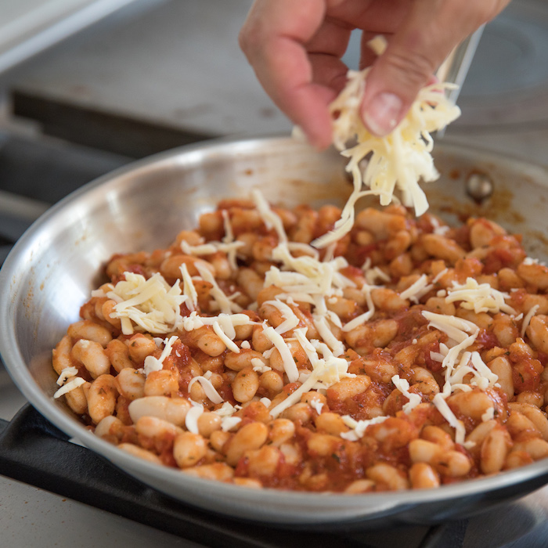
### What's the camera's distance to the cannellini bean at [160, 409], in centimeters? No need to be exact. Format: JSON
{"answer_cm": 32}

